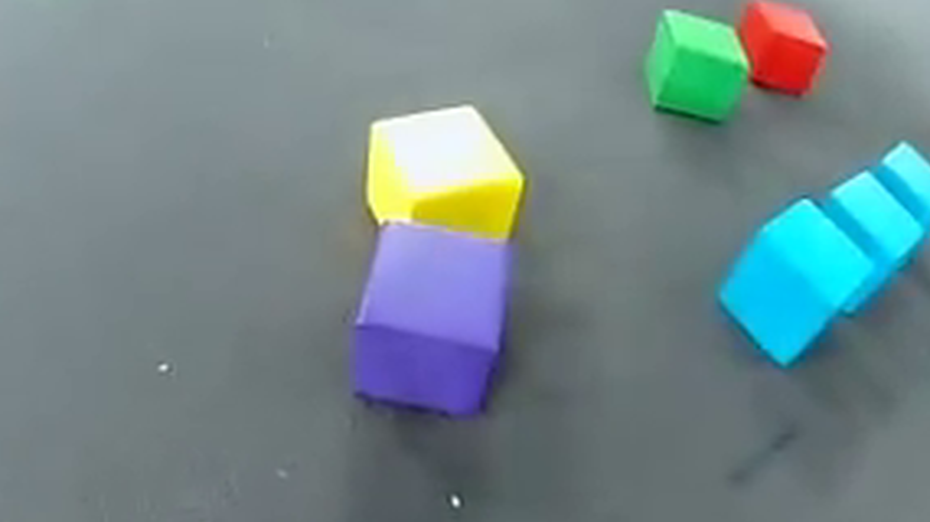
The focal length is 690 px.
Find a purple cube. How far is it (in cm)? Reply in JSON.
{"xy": [429, 327], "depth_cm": 13.8}
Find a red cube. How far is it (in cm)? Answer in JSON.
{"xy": [784, 47], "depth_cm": 24.1}
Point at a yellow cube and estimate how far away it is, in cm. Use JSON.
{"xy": [442, 171], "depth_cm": 16.2}
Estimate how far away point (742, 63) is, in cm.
21.4
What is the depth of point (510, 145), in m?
0.22
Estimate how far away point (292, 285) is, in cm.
17.9
